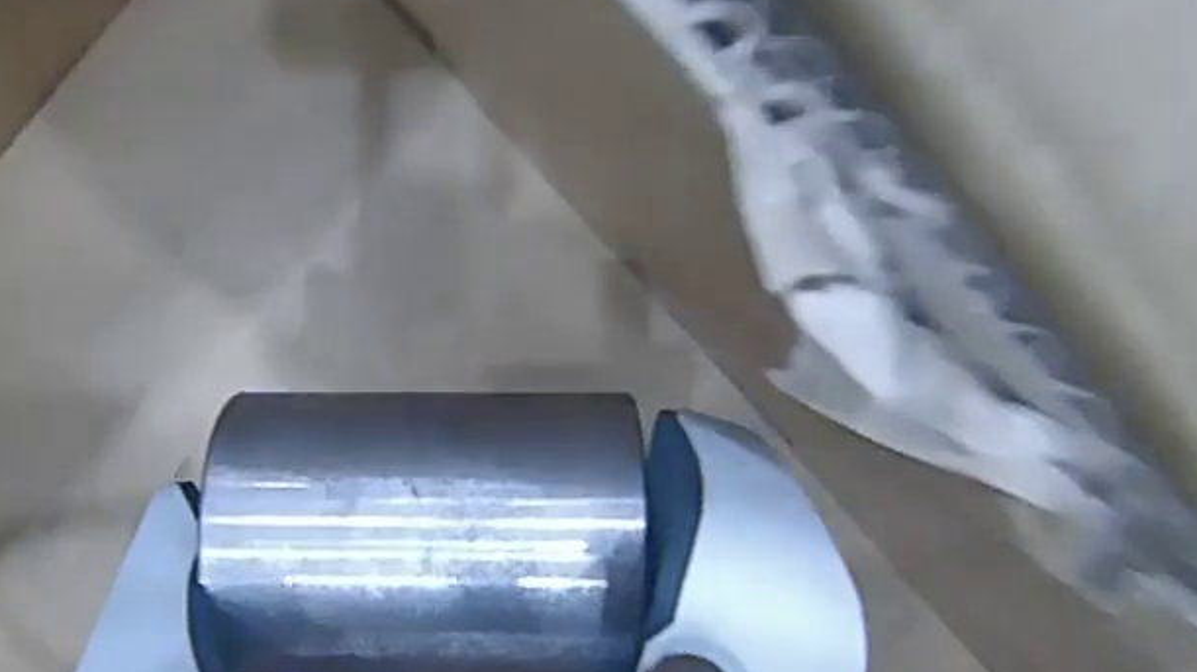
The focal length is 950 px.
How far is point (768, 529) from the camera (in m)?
0.10
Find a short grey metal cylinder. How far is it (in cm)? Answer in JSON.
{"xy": [422, 590], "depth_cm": 10.9}
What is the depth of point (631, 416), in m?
0.12
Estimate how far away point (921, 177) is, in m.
0.06
